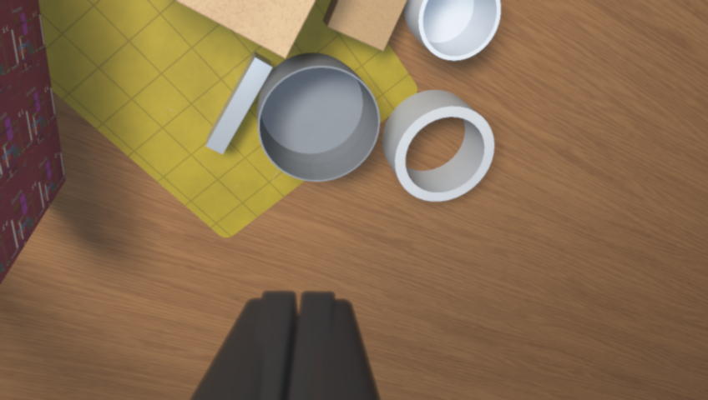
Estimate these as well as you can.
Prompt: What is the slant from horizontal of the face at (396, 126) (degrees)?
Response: 90°

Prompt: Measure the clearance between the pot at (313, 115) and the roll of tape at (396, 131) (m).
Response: 0.02 m

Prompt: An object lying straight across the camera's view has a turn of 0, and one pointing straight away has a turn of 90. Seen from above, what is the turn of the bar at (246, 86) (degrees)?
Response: 56°

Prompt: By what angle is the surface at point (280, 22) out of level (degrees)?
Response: 0°

